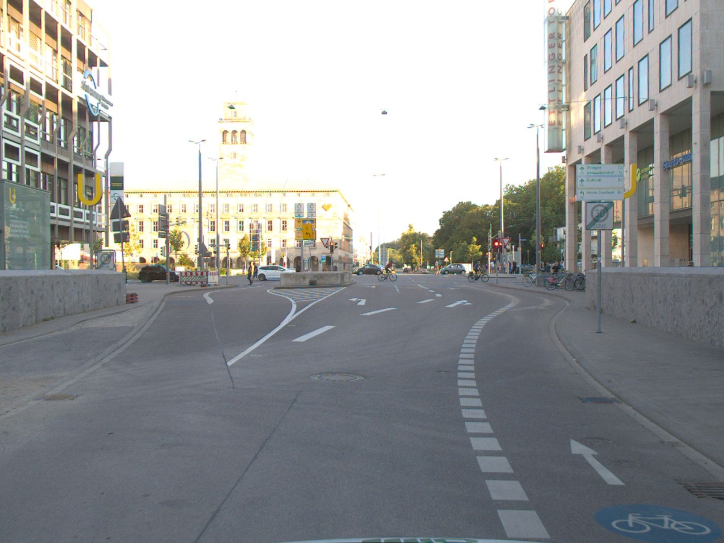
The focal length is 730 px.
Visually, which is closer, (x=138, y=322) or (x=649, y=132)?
(x=138, y=322)

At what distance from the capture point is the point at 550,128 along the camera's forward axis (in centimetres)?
5837

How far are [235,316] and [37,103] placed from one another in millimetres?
32707

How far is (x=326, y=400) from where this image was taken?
8.66m

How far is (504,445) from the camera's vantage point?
656cm

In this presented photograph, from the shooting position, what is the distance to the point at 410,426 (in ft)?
24.1

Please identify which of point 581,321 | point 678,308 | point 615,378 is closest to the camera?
point 615,378

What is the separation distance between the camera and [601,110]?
163 feet

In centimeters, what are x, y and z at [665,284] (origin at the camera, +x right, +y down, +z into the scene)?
(666, 28, 1588)

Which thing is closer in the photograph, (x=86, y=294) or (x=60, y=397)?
(x=60, y=397)

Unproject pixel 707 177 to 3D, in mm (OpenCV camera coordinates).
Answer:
(16222, -4209, 33820)

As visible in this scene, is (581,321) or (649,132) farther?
(649,132)

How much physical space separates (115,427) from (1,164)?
36218 millimetres

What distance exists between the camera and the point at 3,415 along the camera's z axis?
8.46 meters

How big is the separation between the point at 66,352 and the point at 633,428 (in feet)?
34.7

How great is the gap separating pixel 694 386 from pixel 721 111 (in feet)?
111

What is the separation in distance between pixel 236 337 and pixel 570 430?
958 centimetres

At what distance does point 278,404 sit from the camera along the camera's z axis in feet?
27.5

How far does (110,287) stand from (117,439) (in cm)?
1730

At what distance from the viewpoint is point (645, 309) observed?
56.2 ft

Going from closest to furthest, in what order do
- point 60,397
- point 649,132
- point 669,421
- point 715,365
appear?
point 669,421, point 60,397, point 715,365, point 649,132

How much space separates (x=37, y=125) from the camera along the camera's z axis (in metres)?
46.3

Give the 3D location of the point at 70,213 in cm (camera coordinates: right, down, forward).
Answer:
(-1922, -363, 4870)
